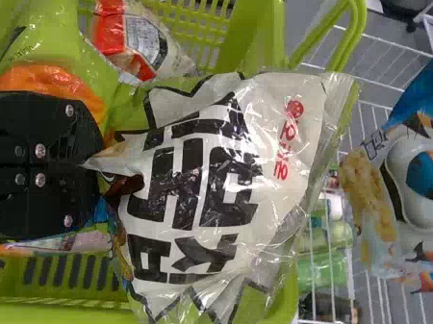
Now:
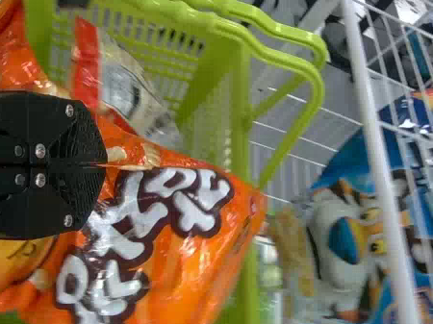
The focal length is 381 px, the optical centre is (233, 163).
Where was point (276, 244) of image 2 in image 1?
[346, 191]
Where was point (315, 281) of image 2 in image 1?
[394, 223]
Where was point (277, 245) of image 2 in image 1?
[348, 192]
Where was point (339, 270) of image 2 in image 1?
[422, 209]
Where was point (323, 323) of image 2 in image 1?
[407, 267]
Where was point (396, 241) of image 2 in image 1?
out of view
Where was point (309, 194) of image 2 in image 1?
[381, 133]
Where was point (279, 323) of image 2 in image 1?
[351, 279]
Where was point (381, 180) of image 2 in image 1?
out of view
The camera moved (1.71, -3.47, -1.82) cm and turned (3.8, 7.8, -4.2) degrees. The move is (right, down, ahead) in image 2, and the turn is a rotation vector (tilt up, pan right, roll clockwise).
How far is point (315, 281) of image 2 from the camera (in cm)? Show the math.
Match in image 1: (394, 223)
Lens distortion: small
Without the rotation = (394, 223) rotated by (-3.8, -7.8, 4.2) degrees = (332, 255)
Shift in y = 255 − 281 = -26 px
Pixels from centre = 255 − 163 = 92 px
Depth = (focal length × move down − pixels from centre × move ahead) / shift = (381 × (-3.47) − 92 × (-1.82)) / (-26) = (-1322.07 − (-167.44)) / (-26) = -1154.63 / (-26) = 44.4 cm
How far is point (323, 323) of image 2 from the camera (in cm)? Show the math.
Match in image 1: (407, 267)
Lens distortion: small
Without the rotation = (407, 267) rotated by (-3.8, -7.8, 4.2) degrees = (342, 299)
Shift in y = 299 − 323 = -24 px
Pixels from centre = 299 − 163 = 136 px
Depth = (focal length × move down − pixels from centre × move ahead) / shift = (381 × (-3.47) − 136 × (-1.82)) / (-24) = (-1322.07 − (-247.52)) / (-24) = -1074.55 / (-24) = 44.8 cm
